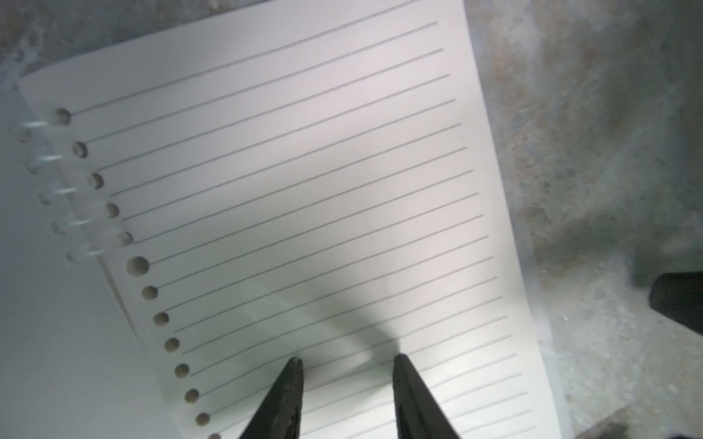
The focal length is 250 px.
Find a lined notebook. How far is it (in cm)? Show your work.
Pixel: (274, 138)
Edge pixels: (114, 288), (504, 198)
Size in the image = √((504 − 114)² + (288 − 198)²) = 400 px
Physical size ≈ 14.6 cm
Distance = focal length × physical size / size in the image = 250 × 14.6 / 400 = 9.1 cm
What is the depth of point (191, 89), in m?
0.081
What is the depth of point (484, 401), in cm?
10.2
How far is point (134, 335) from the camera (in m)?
0.093
